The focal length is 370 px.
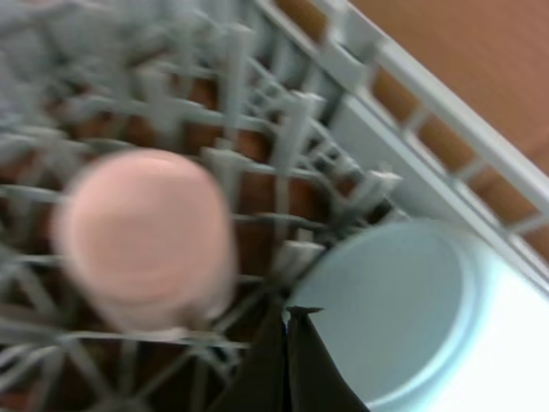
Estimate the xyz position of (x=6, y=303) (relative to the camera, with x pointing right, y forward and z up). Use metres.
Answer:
(-0.144, 0.200, -0.053)

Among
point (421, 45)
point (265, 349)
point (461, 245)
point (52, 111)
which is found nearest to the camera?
point (265, 349)

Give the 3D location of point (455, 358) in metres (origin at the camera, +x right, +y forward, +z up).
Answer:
(0.070, 0.141, -0.059)

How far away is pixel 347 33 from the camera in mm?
210

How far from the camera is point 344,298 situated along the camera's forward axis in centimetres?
18.0

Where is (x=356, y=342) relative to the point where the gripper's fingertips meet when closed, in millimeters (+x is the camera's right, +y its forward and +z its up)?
(35, 68, -26)

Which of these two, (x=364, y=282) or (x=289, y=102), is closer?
(x=364, y=282)

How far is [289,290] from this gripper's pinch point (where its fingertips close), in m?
0.129

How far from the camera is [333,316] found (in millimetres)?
177

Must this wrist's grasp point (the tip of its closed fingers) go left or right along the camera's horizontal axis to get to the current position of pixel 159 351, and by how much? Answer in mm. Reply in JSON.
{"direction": "left", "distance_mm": 64}

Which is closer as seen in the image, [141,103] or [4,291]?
[4,291]

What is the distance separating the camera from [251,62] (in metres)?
0.274

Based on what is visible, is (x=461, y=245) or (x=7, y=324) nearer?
(x=461, y=245)

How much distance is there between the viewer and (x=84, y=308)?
0.684 ft

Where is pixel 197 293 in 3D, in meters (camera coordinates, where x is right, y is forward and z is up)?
(-0.029, 0.142, -0.033)

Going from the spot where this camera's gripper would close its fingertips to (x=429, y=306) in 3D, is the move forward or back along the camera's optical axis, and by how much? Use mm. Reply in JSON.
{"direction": "forward", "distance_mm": 61}

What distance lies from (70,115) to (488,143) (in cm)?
25.3

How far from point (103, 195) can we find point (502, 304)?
0.534 ft

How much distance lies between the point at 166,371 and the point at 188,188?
112mm

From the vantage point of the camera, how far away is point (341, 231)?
233 millimetres

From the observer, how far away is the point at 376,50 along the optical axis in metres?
0.200

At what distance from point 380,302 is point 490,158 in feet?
0.294

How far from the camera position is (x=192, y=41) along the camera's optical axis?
279 mm

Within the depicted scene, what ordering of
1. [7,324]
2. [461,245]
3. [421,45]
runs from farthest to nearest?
[421,45], [7,324], [461,245]

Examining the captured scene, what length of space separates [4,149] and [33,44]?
7.2 centimetres

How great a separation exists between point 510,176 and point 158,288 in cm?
16.8

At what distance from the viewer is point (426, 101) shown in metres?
0.191
